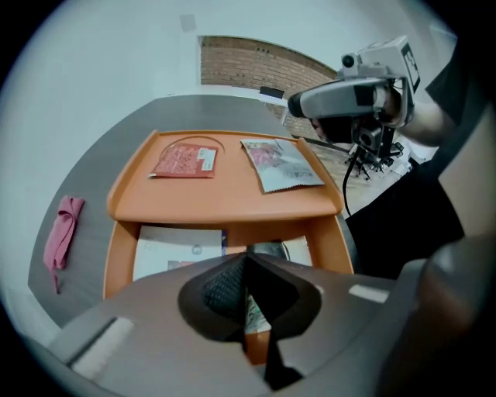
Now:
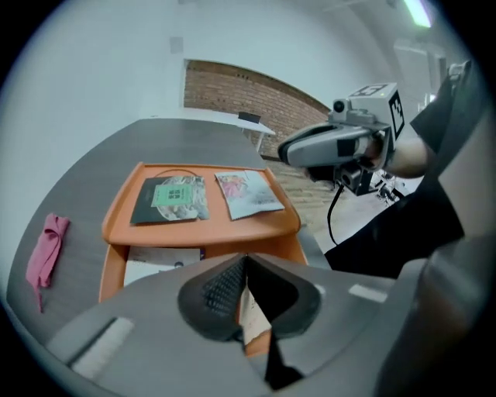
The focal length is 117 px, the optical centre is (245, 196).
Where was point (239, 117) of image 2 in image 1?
[261, 92]
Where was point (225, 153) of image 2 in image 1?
[248, 125]
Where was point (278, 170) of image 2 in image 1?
hidden
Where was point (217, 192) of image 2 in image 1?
[244, 161]
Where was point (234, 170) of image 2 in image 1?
[263, 138]
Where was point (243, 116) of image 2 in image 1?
[265, 91]
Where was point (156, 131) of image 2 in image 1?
[173, 107]
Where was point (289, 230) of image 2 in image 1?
[330, 211]
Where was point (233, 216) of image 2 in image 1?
[266, 188]
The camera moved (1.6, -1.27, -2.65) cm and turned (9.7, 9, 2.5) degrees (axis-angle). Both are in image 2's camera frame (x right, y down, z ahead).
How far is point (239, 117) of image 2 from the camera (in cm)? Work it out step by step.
In image 1: (261, 92)
Lens distortion: too large to triangulate
Estimated depth ≈ 110.1 cm
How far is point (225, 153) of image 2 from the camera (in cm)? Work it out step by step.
In image 1: (248, 125)
Lens distortion: too large to triangulate
Estimated depth ≈ 42.2 cm
